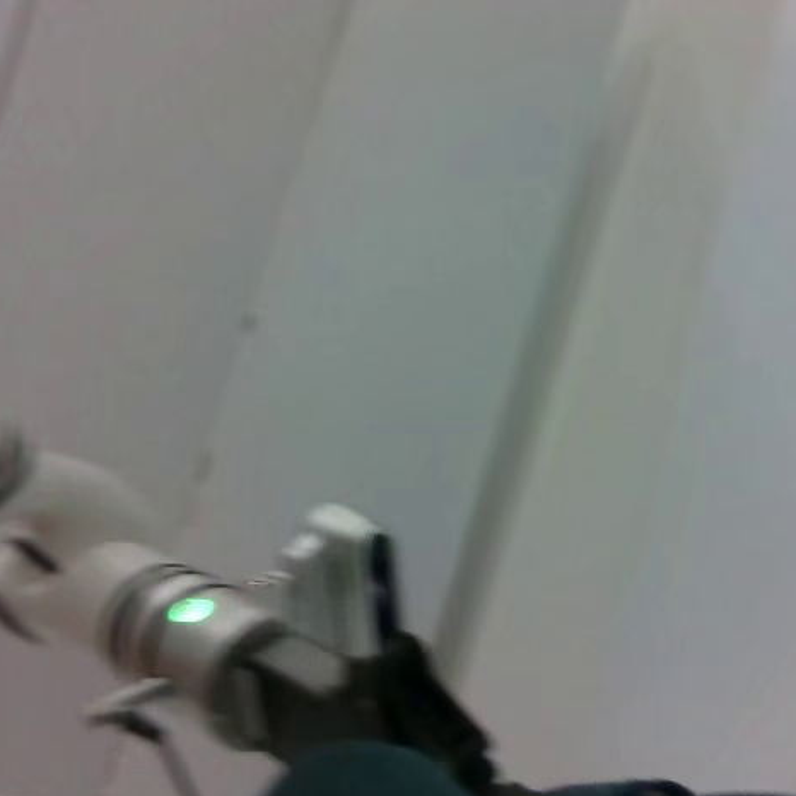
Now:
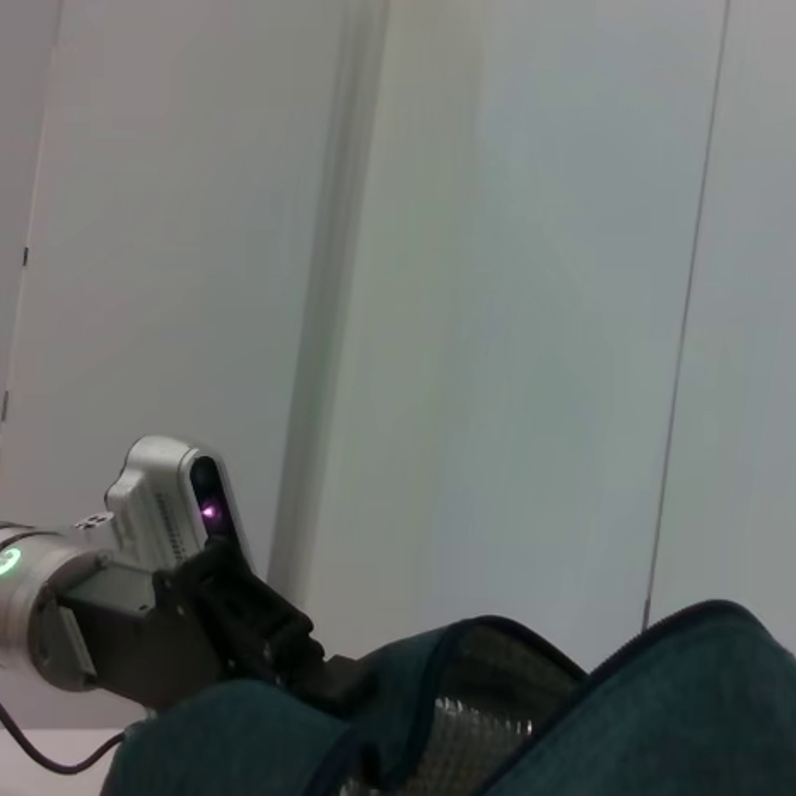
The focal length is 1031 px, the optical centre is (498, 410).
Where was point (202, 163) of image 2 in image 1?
[414, 264]
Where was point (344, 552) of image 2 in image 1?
[483, 688]
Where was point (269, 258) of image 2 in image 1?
[461, 366]
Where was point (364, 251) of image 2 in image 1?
[557, 378]
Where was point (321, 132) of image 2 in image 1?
[535, 250]
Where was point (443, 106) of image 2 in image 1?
[665, 248]
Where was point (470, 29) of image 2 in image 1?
[707, 175]
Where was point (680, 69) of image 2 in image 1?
out of view
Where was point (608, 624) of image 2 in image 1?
out of view
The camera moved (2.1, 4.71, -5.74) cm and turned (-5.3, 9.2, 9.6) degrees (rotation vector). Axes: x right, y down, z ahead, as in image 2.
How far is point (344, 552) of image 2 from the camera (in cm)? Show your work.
Match in image 1: (483, 688)
Lens distortion: small
Corrected for the turn = (483, 688) rotated by (5.3, -9.2, -9.6) degrees = (357, 603)
Disparity in y = 603 − 552 = 51 px
Pixels from centre = 603 − 410 = 193 px
Depth = (focal length × move down − pixels from centre × move ahead) / disparity = (1031 × 4.71 − 193 × (-5.74)) / 51 = (4856.01 − (-1107.82)) / 51 = 5963.83 / 51 = 116.9 cm
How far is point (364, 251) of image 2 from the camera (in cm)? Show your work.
Match in image 1: (557, 378)
Lens distortion: small
Corrected for the turn = (557, 378) rotated by (5.3, -9.2, -9.6) degrees = (377, 286)
Disparity in y = 286 − 251 = 35 px
Pixels from centre = 286 − 410 = -124 px
Depth = (focal length × move down − pixels from centre × move ahead) / disparity = (1031 × 4.71 − (-124) × (-5.74)) / 35 = (4856.01 − 711.76) / 35 = 4144.25 / 35 = 118.4 cm
